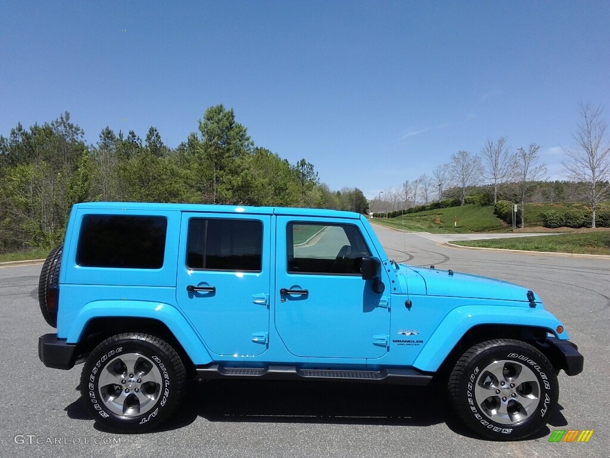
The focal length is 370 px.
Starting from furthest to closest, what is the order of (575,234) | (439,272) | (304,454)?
(575,234)
(439,272)
(304,454)

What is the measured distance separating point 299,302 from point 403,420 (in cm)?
146

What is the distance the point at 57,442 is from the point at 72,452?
22cm

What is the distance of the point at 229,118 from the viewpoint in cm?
3209

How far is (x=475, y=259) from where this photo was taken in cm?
1675

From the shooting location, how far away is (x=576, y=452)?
2.85m

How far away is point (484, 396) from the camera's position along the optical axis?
9.91ft

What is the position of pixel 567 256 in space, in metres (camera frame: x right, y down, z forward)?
(12.78, 1.35, 17.98)

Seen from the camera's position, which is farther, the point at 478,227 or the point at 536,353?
the point at 478,227

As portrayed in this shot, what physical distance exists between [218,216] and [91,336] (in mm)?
1576

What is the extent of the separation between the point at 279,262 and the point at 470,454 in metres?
2.08

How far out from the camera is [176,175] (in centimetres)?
3195

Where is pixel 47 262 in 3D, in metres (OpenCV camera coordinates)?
(-2.33, 0.30, 3.34)

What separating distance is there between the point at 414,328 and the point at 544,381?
110 centimetres

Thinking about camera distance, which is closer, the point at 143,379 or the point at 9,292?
the point at 143,379

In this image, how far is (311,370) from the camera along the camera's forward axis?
310 centimetres

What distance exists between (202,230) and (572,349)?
129 inches

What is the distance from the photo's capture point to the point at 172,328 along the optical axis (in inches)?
118

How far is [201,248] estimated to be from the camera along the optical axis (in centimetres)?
314

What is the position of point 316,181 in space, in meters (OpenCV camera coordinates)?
(1.88, -7.66, 59.69)

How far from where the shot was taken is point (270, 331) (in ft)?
10.1

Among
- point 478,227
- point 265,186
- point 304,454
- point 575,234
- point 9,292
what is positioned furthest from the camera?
point 478,227

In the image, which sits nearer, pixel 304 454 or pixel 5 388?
pixel 304 454
